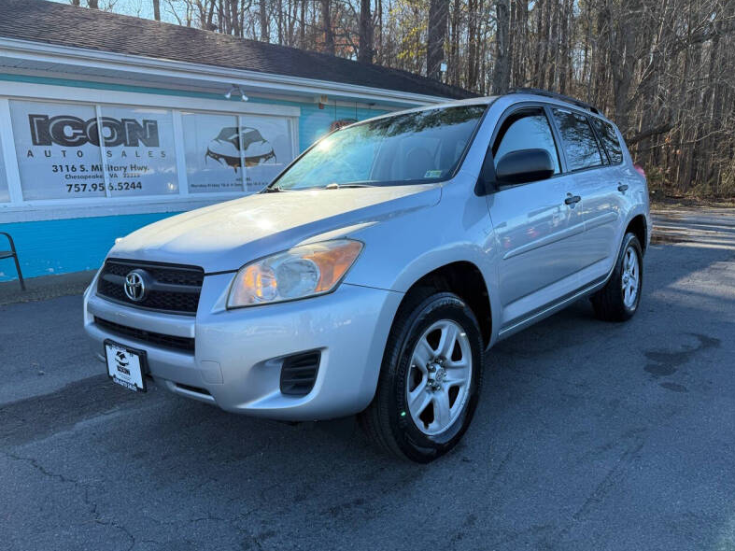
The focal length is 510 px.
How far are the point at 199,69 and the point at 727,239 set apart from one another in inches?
409

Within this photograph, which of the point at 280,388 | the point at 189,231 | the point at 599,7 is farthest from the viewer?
the point at 599,7

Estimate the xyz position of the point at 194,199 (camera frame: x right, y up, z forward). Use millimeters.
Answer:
(-3024, 1331, 8965)

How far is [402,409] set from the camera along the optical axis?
228 centimetres

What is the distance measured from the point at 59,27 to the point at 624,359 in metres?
8.55

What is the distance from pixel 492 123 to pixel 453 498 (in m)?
2.12

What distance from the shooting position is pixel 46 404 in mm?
3350

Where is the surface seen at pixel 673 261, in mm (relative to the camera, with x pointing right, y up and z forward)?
(4688, 207, 7858)

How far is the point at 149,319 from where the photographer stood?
222 centimetres

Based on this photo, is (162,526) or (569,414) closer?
(162,526)

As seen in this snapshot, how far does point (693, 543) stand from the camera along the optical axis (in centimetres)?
194

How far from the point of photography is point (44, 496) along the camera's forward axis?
234 centimetres

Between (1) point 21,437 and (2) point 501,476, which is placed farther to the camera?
(1) point 21,437

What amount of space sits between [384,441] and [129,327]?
4.22 feet

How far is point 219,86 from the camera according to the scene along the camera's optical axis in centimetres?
840

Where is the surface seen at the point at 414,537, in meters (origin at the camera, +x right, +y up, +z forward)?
(0.18, -1.03, 2.01)

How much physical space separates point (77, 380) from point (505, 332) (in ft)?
10.0

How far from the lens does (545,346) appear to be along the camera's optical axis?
4.14m

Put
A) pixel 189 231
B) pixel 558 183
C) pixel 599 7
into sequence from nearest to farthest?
pixel 189 231 < pixel 558 183 < pixel 599 7

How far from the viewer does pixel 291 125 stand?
10046mm

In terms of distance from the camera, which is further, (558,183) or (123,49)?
(123,49)

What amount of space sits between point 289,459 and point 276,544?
0.62m

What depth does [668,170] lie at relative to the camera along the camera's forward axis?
84.0 feet
